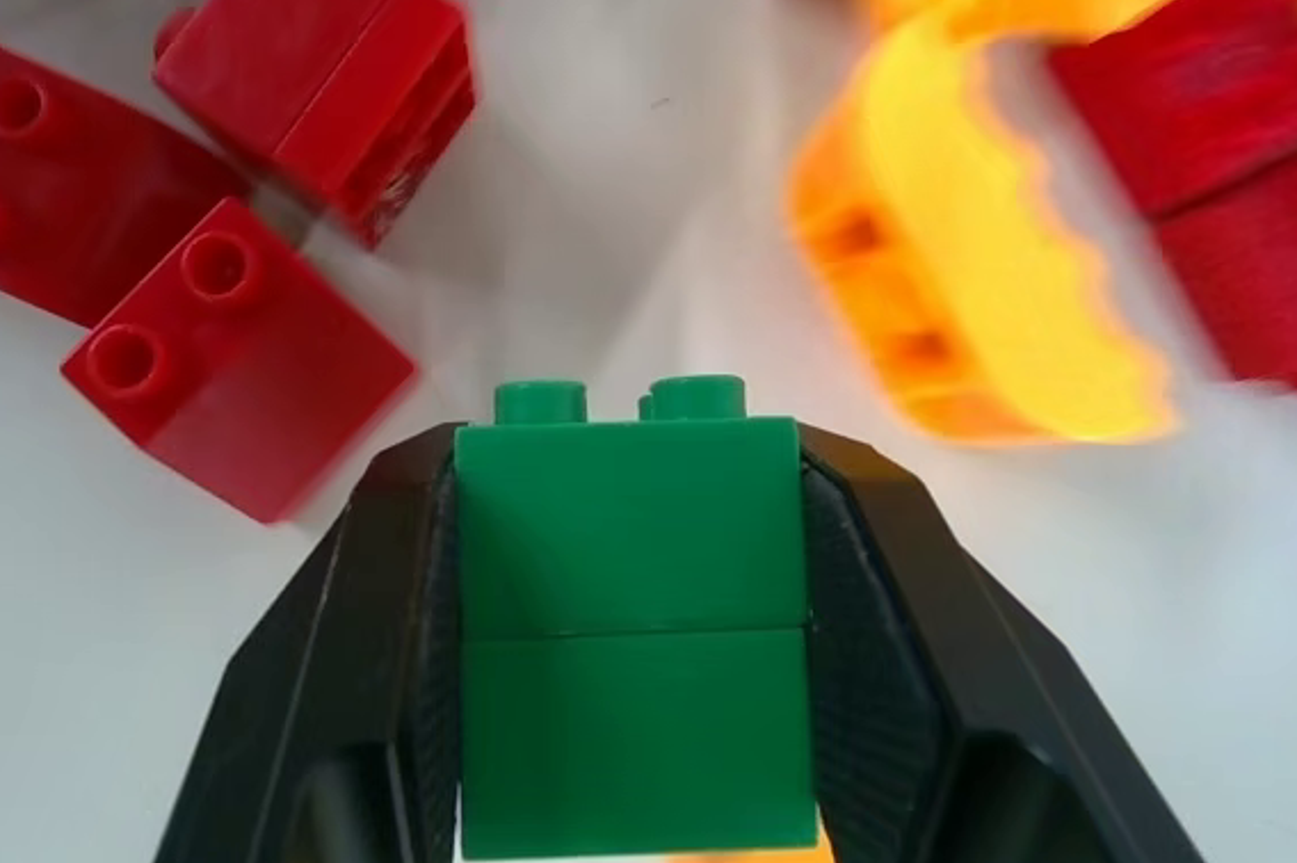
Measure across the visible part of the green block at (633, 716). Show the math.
Physical size ≈ 1.9 cm
Opposite edges: (630, 637), (640, 852)
Size in pixels = √((640 − 630)² + (852 − 637)²) = 215 px
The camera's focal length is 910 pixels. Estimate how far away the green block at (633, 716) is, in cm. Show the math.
Depth = focal length × physical size / size in pixels = 910 × 1.9 / 215 = 8.0 cm
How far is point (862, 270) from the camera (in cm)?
12.4
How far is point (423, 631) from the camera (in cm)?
6.5
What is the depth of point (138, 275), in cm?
11.8
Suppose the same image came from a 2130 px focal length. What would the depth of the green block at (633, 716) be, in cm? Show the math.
Depth = focal length × physical size / size in pixels = 2130 × 1.9 / 215 = 18.8 cm
